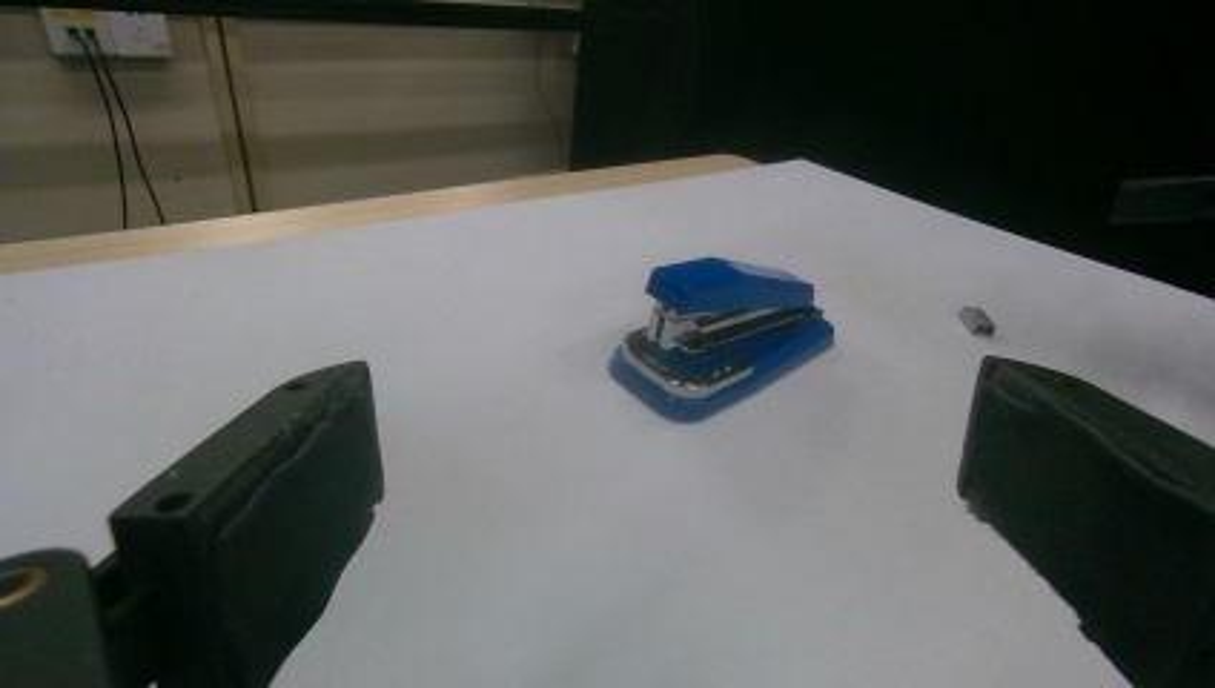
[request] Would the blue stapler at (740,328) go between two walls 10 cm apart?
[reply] yes
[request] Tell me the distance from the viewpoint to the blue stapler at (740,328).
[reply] About 30.8 cm.
